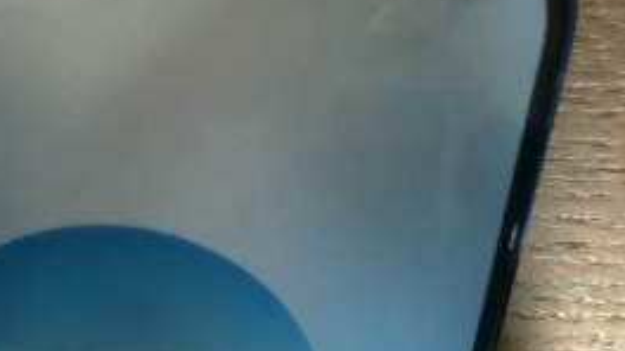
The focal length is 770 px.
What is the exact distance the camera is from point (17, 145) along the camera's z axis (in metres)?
0.066

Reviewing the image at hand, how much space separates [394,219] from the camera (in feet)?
0.247

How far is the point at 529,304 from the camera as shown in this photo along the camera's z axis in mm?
91

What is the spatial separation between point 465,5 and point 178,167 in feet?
0.092

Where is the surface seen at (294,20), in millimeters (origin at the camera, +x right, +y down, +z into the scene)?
(-2, -13, 66)

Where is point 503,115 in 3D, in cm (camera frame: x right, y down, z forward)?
(1.7, -0.5, 7.4)

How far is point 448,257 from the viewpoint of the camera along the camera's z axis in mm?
78

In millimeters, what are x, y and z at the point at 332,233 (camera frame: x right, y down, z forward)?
(2, 6, 75)

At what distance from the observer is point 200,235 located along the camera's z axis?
0.072m

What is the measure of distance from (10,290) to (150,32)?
0.029m

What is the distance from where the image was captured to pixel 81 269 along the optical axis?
7.2 cm

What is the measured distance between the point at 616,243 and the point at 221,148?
0.047 m

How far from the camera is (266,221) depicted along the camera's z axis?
0.240ft

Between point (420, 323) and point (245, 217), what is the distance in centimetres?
2.2

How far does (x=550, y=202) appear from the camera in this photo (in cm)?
8.7

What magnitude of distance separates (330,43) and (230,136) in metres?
0.012

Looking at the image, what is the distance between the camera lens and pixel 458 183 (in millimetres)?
75
